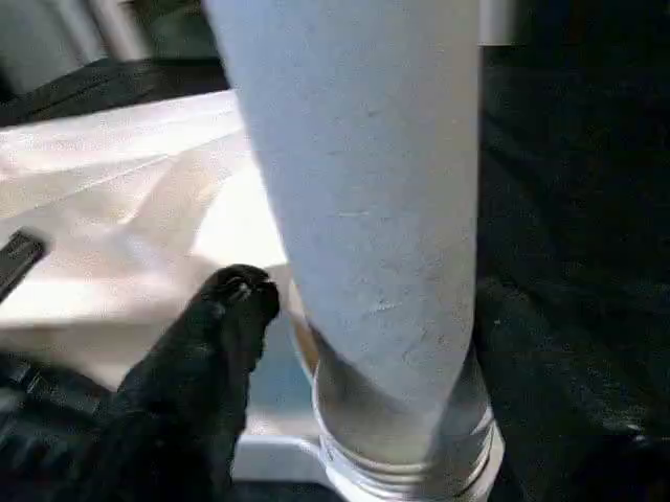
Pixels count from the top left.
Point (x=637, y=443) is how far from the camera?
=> It's roughly 55mm from the lens.
